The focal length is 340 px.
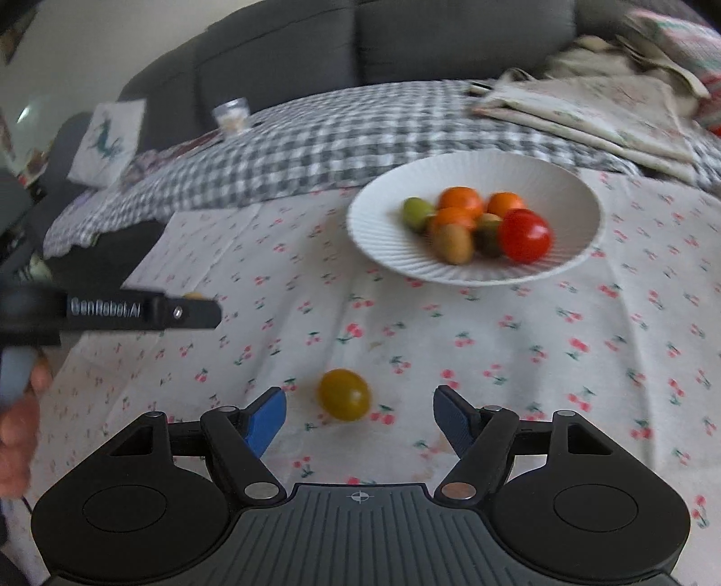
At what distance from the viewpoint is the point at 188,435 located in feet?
0.26

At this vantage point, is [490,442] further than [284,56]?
No

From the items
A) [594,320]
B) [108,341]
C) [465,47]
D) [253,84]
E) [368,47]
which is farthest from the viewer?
[253,84]

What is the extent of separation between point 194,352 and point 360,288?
154 mm

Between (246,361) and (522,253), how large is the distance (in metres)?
0.21

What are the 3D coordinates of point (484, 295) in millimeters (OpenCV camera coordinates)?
(88, -11, 230)

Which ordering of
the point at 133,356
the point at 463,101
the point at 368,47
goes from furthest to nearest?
the point at 368,47
the point at 463,101
the point at 133,356

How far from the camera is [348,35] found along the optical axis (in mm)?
691

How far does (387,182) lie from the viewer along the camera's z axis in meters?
0.31

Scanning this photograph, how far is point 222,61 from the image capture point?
80.8 cm

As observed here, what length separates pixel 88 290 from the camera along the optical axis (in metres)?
0.10

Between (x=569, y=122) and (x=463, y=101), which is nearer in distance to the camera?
(x=569, y=122)

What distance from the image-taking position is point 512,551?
0.04 meters

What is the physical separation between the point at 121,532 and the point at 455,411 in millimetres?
99

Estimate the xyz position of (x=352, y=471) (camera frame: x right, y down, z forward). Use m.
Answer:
(-0.005, 0.086, 0.166)

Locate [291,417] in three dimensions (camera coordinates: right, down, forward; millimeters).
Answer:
(-44, 66, 199)

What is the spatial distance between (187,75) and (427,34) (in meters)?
0.84

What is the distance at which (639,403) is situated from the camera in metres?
0.14

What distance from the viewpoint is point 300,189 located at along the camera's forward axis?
0.41m

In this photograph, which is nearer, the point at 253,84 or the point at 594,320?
the point at 594,320

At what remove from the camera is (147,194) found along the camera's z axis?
551mm

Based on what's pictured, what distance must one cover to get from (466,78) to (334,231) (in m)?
0.62

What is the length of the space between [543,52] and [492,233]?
690mm
